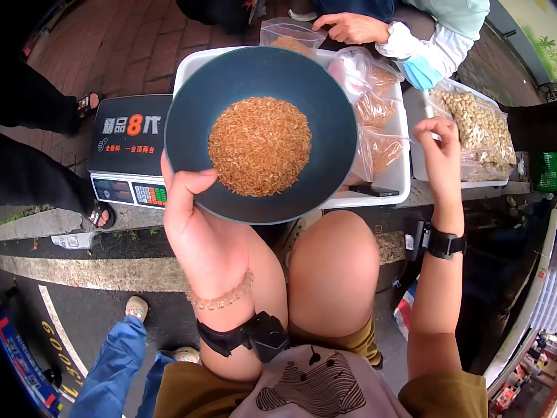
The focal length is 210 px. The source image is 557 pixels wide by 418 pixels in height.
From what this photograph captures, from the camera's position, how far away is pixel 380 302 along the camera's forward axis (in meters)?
0.902

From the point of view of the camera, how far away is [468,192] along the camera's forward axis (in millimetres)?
828

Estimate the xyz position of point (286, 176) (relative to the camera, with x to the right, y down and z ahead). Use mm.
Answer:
(8, -34, 221)

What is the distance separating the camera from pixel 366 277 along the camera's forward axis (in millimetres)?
268

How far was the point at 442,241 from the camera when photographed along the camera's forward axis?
0.213 meters

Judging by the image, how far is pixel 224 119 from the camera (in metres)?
0.207

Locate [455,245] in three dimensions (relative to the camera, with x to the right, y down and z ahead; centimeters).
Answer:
(22.2, 4.6, 19.9)

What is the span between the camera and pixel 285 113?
0.215 meters

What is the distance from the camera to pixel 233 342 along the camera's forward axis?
0.180m

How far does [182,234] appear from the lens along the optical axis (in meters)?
0.129

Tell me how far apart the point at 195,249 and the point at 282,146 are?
13.8 centimetres

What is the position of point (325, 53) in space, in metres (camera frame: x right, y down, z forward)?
(0.108, -0.408, 0.440)

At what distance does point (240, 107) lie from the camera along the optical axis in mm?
208
